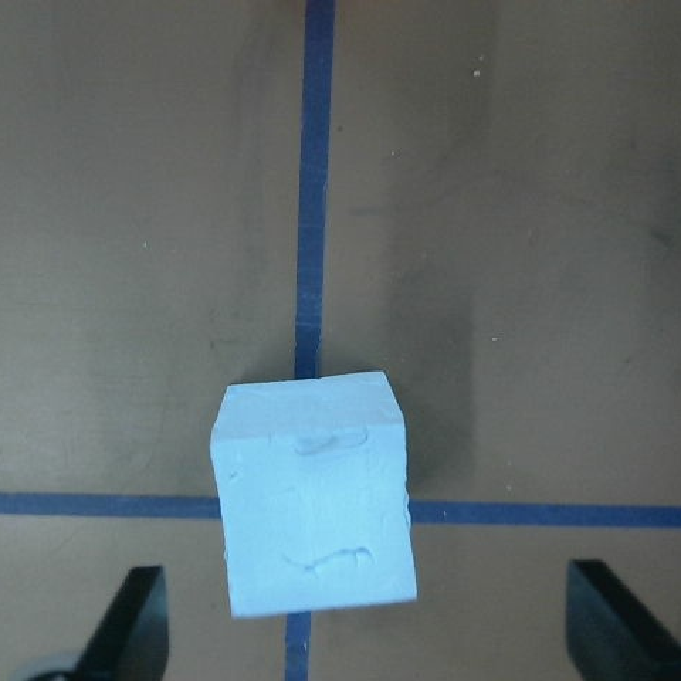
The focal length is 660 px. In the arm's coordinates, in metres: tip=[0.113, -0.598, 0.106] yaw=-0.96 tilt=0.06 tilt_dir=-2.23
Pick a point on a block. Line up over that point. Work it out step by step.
Block: pixel (305, 453)
Where the gripper would land: (349, 505)
Offset right in the picture ≈ -0.014 m
Offset up in the picture ≈ 0.017 m
Picture right, in the arm's axes = (cos(yaw), sin(yaw)) = (cos(-0.96), sin(-0.96)) = (0.574, -0.819)
Picture up, in the arm's axes = (-sin(yaw), cos(yaw)) = (0.819, 0.574)
Move = offset right × picture right + offset up × picture up = -0.014 × (0.574, -0.819) + 0.017 × (0.819, 0.574) = (0.006, 0.021) m
Goal = tip + move = (0.113, -0.598) + (0.006, 0.021) = (0.119, -0.577) m
Distance to move = √(0.006² + 0.021²) = 0.022 m
Lined up before moving (within 0.02 m)? 0.022 ≥ 0.02, so no
